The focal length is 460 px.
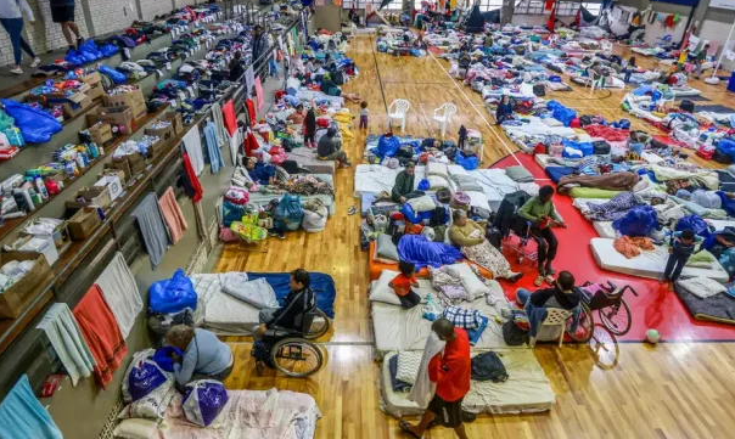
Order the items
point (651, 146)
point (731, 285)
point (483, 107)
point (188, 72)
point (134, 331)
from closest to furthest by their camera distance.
point (134, 331) < point (731, 285) < point (188, 72) < point (651, 146) < point (483, 107)

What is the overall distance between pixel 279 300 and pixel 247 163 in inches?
152

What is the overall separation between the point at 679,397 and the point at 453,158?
6728 mm

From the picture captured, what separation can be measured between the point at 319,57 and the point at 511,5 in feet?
59.7

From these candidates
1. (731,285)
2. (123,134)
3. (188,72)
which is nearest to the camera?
(123,134)

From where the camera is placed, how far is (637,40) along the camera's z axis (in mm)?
27321

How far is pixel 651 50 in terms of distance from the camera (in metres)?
24.3

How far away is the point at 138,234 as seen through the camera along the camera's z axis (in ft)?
16.7

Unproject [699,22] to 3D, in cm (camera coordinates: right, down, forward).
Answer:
(1581, -936, 2257)

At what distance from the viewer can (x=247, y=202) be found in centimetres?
810

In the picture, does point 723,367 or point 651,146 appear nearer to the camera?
point 723,367

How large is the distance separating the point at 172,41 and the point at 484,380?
859 cm

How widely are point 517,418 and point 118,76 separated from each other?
22.3 feet

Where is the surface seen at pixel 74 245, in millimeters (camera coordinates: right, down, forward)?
(-2543, 227, 4007)

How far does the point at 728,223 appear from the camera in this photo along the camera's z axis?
27.8ft

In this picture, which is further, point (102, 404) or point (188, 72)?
point (188, 72)

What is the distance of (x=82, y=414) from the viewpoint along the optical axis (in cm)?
378

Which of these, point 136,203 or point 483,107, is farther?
point 483,107

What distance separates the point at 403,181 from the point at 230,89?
145 inches

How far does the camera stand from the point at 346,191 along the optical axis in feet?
31.1

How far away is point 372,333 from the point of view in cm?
583

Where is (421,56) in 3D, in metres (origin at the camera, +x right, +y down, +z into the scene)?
(2.64, -7.91, 22.96)

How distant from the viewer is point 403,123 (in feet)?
40.8
